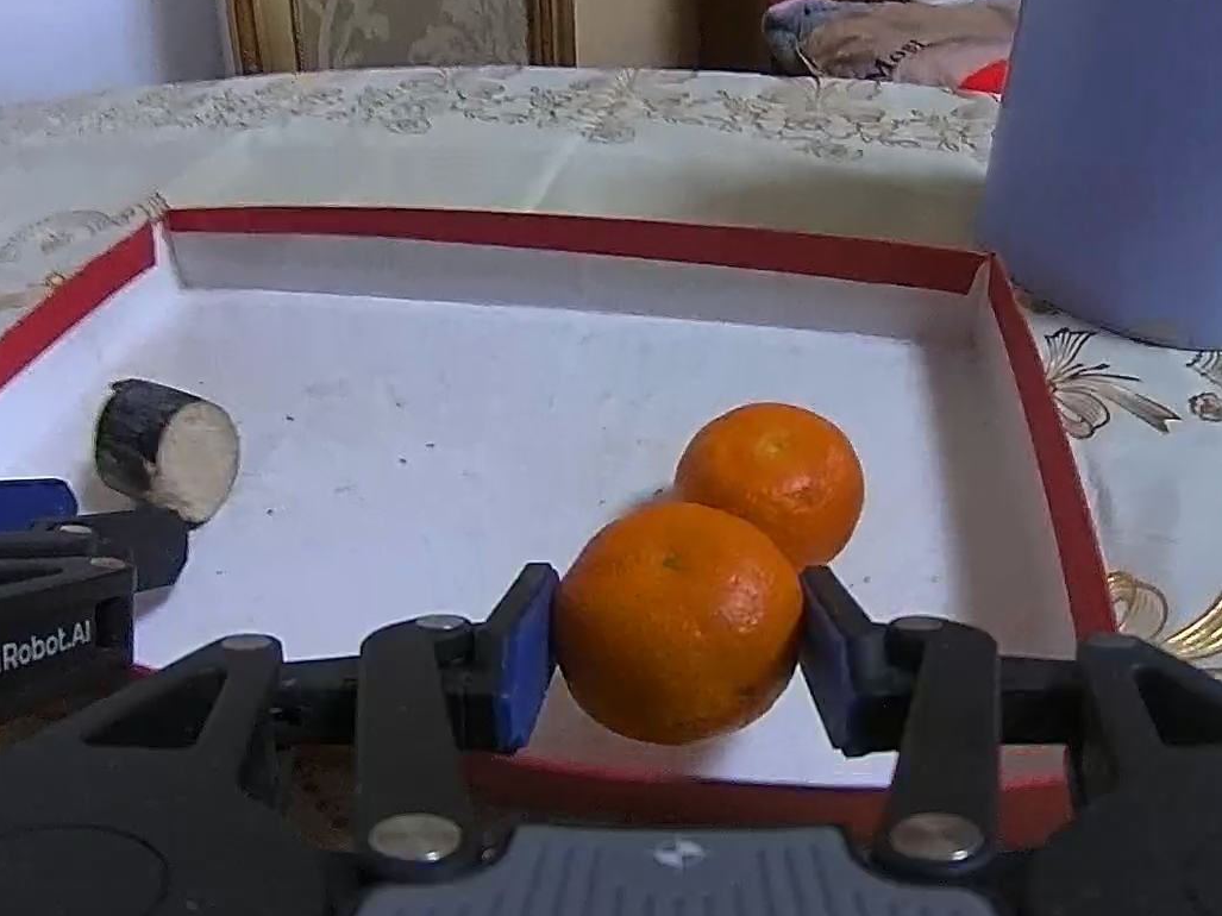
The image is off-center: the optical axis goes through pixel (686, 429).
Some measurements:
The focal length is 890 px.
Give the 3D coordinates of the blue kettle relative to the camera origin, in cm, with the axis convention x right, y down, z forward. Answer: 17.9, -7.9, 28.1
